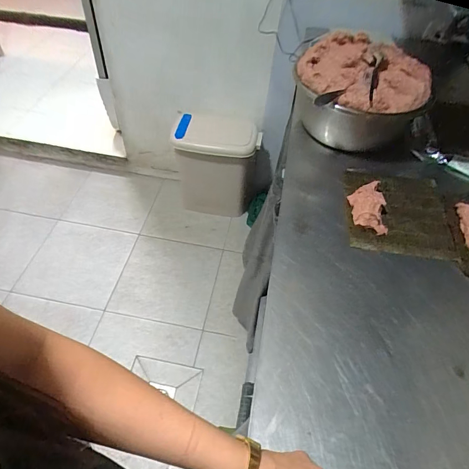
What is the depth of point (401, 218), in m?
0.65
